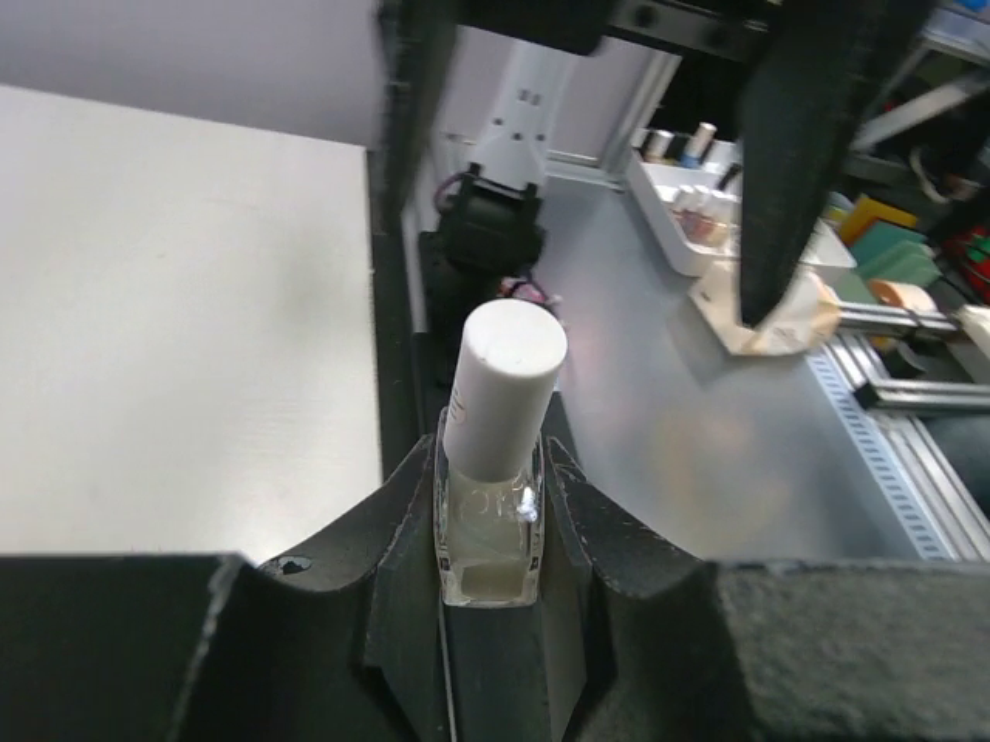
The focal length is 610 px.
Operator: Planning a pinch grasp: is the white rounded cap at pixel (514, 347) narrower than the 3.6 cm finger gap? Return a boolean.
Robot: True
Operator: The white rounded cap at pixel (514, 347) — depth? No need to be exact. Tell me briefly.
Robot: About 9 cm from the camera.
